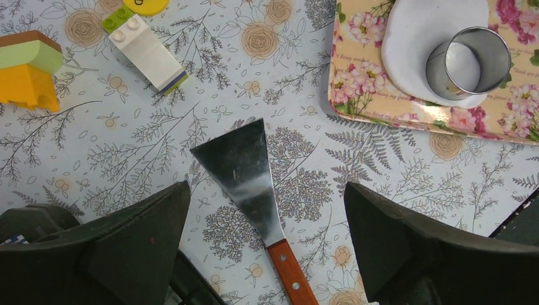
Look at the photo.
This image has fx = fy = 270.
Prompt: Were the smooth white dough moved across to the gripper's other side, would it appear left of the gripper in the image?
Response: yes

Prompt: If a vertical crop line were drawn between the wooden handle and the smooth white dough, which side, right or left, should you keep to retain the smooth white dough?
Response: right

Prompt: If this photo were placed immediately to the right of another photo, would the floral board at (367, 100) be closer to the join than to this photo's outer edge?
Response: no

